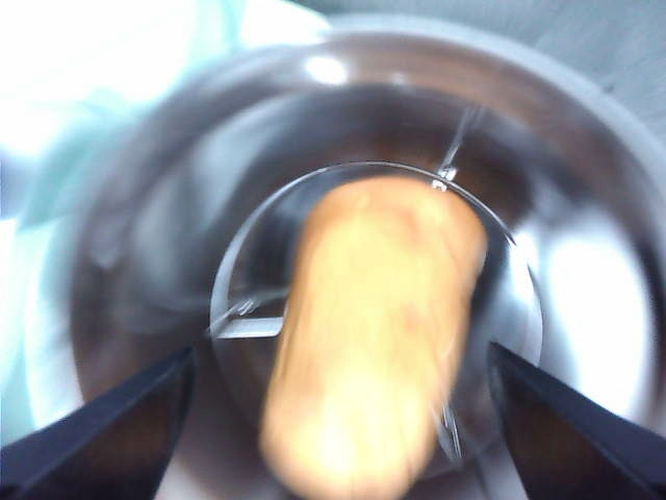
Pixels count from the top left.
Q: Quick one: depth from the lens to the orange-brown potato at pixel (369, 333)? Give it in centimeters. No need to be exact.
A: 11 centimeters
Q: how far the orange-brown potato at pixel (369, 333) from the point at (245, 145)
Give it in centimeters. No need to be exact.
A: 6 centimeters
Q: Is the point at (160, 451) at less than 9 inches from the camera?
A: yes
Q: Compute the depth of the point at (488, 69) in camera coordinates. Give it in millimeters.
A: 103 millimeters
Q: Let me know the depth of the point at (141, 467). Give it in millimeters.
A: 95 millimeters
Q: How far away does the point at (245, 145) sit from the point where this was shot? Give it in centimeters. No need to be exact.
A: 13 centimeters
